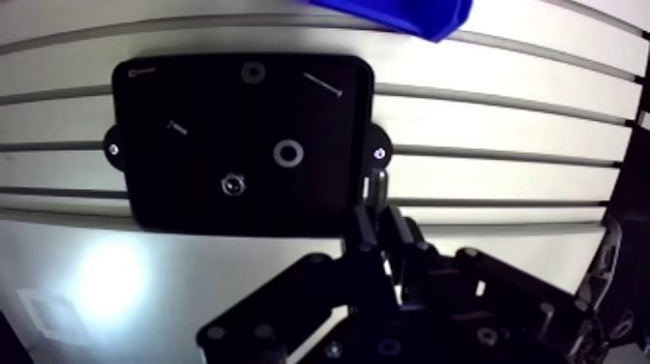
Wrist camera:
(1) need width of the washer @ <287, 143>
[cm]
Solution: Just about 2.4cm.
